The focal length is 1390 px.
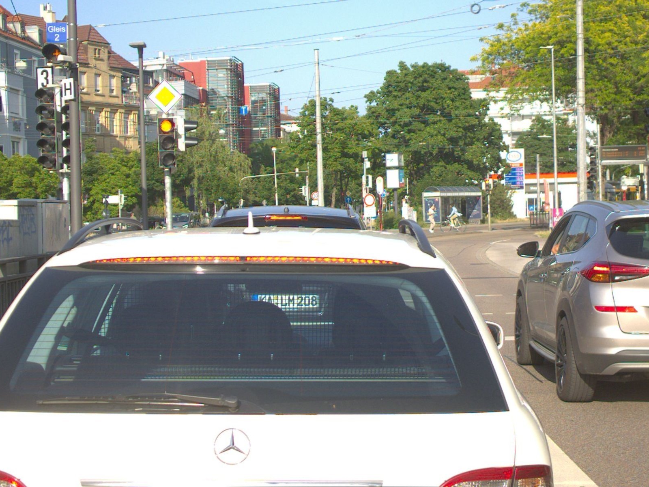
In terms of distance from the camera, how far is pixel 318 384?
338 centimetres

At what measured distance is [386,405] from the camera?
3491 mm

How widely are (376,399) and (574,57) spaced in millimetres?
69705

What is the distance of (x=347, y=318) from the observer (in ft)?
11.5

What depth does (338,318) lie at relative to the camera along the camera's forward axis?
3.63m

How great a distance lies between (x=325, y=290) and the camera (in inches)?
146

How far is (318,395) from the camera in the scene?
3575 millimetres

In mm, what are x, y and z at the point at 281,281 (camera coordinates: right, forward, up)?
(-118, 3778, -103)

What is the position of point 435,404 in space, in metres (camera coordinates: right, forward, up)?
(0.27, 3.39, -0.39)

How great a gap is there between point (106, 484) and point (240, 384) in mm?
414

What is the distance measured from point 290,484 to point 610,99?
66.4 meters

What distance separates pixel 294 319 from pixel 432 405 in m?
0.44

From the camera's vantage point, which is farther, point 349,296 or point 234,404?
point 349,296

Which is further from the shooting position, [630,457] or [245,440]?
[630,457]

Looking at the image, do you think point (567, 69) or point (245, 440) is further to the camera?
point (567, 69)

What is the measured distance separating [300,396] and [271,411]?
24.7 inches

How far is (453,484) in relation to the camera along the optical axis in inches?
131

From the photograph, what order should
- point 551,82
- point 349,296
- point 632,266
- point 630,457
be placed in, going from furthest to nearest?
point 551,82 > point 632,266 > point 630,457 > point 349,296

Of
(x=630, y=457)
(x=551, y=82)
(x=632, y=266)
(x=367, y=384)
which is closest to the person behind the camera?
(x=367, y=384)

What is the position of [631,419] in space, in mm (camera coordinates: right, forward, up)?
(2325, 10510, -1324)

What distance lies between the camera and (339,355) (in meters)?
3.56

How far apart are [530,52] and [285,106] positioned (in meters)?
20.5

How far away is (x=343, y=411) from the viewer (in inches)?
135
